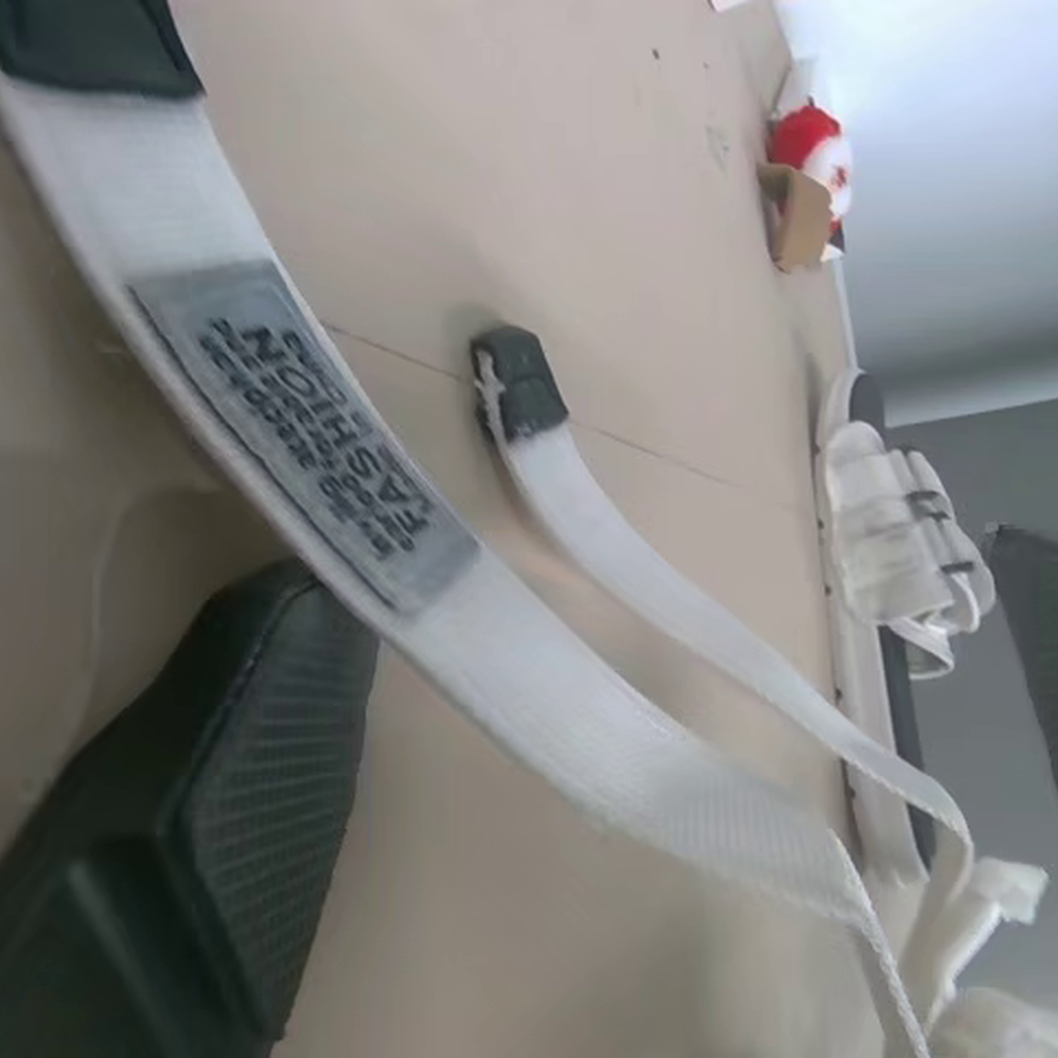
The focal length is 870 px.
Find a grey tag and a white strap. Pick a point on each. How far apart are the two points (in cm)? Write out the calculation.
Grey tag: pixel (234, 331), depth ≈ 7.6 cm
White strap: pixel (133, 175), depth ≈ 7.5 cm
Gap in the image plane ≈ 1.6 cm
Depth gap = 7.6 - 7.5 = 0.1 cm
Straight-line distance = √(gap in the image plane² + depth gap²) = √(1.6² + 0.1²) = 1.6 cm
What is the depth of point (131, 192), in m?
0.075
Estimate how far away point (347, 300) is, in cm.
10.5
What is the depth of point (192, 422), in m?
0.073
